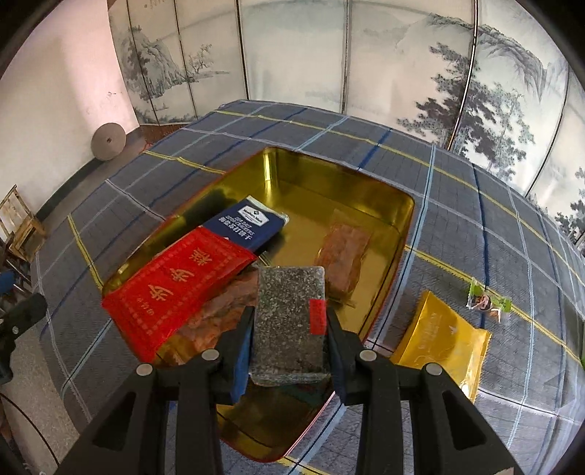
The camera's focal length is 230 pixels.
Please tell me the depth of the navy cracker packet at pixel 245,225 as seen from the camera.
19.8 cm
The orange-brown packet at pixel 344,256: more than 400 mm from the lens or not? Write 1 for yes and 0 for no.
0
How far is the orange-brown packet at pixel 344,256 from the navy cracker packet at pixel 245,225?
9.0 cm
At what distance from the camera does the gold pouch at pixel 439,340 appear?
13.7 cm
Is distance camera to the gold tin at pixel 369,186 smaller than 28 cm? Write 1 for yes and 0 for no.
1
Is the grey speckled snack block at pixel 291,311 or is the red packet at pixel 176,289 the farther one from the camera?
The red packet
